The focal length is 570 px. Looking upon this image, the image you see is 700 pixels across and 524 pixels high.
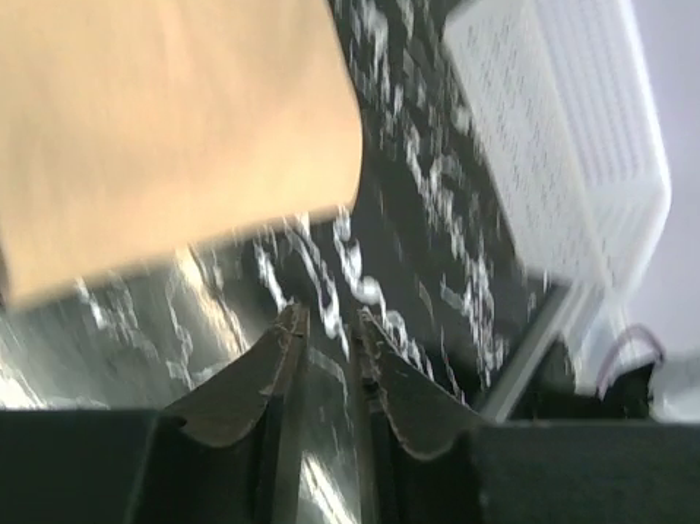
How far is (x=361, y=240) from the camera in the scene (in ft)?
1.449

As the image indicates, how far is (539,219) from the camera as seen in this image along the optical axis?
1.892 ft

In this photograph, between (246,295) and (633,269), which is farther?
(633,269)

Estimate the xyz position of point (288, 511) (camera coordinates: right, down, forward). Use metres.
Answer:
(-0.011, 0.043, 0.099)

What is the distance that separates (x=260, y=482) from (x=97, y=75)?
0.262m

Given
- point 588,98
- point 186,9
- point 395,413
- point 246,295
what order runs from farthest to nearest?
1. point 588,98
2. point 246,295
3. point 186,9
4. point 395,413

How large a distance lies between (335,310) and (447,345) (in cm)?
15.0

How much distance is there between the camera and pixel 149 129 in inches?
11.25

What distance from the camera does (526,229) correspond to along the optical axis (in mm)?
596

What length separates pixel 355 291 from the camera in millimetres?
433

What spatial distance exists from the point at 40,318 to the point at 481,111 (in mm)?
436

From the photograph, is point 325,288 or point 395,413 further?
point 325,288

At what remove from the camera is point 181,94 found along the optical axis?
30.0 centimetres

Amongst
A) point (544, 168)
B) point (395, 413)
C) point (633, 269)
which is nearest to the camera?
point (395, 413)

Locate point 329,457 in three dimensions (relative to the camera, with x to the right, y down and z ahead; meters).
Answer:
(-0.015, 0.138, 0.406)

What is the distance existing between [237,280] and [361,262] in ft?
0.384

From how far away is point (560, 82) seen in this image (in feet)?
2.249

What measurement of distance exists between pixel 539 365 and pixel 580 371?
12.5 centimetres

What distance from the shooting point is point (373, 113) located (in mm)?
460

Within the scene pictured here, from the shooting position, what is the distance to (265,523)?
67 mm

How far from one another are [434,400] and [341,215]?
13.61 inches

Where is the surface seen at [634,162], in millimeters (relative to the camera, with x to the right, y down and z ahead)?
(349, -122, 700)

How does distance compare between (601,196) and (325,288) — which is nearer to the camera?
(325,288)
